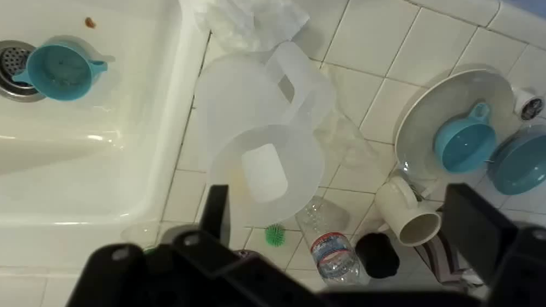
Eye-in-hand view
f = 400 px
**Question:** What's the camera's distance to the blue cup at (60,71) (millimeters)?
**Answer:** 665 mm.

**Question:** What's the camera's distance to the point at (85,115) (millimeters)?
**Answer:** 746 mm.

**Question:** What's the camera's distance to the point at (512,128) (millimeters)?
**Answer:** 756 mm.

